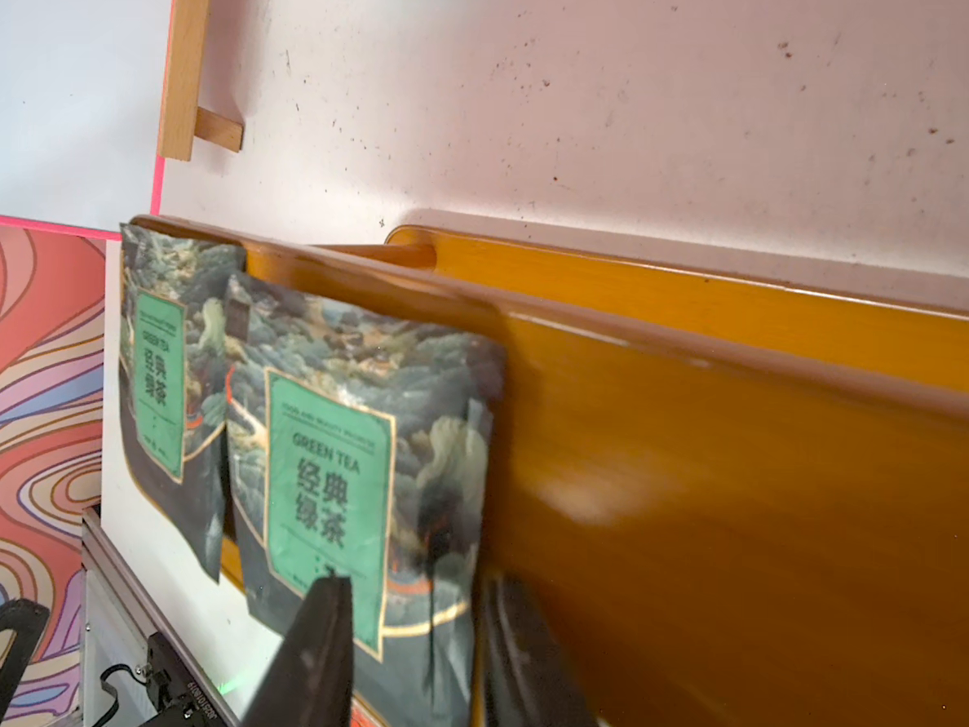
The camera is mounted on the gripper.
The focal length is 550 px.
Question: Which horizontal and vertical shift centers the end effector on the green tea bag near (x=360, y=395)?
Answer: 1.4 centimeters left; 2.4 centimeters up.

Question: Report the distance the green tea bag near (x=360, y=395) lies ahead of the fingertips along the gripper's heading.
Answer: 2.6 centimeters.

